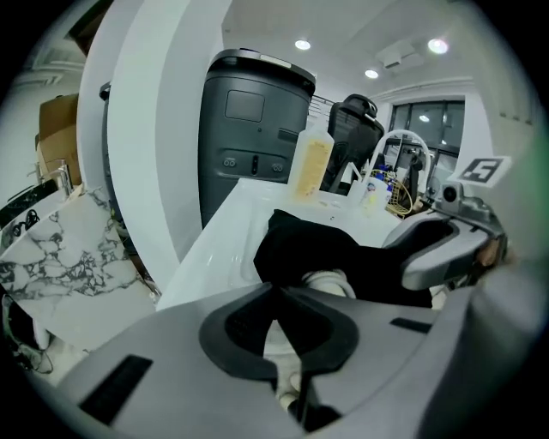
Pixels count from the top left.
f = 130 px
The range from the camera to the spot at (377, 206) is 44cm.
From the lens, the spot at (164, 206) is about 30cm away.
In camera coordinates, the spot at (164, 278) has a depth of 46cm.
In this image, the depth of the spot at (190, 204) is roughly 47cm.
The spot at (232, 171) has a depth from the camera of 56cm.
